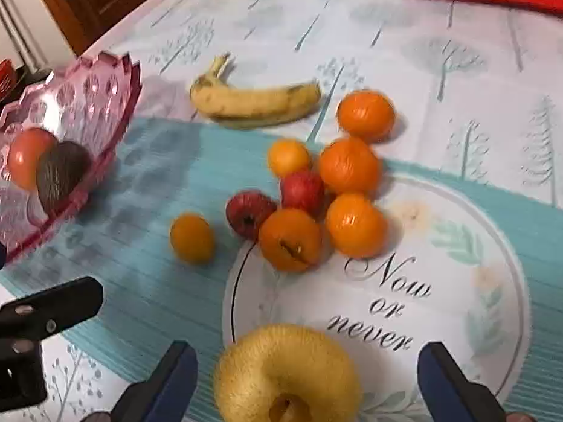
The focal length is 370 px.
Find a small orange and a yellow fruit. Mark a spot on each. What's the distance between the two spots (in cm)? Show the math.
Small orange: at (357, 229), depth ≈ 22.0 cm
Yellow fruit: at (193, 239), depth ≈ 24.3 cm
Gap across the image ≈ 10.8 cm
Depth gap = 24.3 - 22.0 = 2.3 cm
Distance = √(gap across the image² + depth gap²) = √(10.8² + 2.3²) = 11.0 cm
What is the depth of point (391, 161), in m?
0.283
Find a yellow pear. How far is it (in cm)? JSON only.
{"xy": [287, 384], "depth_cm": 15.6}
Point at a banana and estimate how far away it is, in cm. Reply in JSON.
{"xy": [213, 98], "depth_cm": 30.5}
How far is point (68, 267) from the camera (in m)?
0.278
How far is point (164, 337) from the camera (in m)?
0.238
